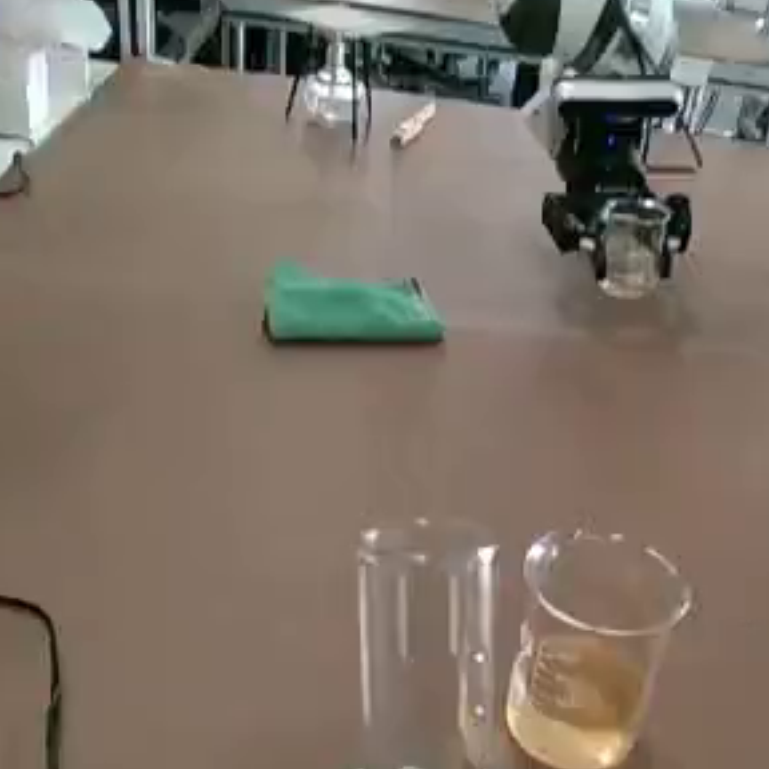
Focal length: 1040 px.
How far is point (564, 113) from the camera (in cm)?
97.4
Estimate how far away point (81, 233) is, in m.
0.963
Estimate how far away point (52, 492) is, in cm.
63.7
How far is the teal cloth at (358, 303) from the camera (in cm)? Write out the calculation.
Physical span: about 14.1 cm
Endpoints: (265, 301), (430, 306)
Span in pixels = sqrt((430 - 265)^2 + (306 - 301)^2) = 165 px
Depth = focal length * physical span / span in pixels = 1040 * 14.1 / 165 = 88.9 cm
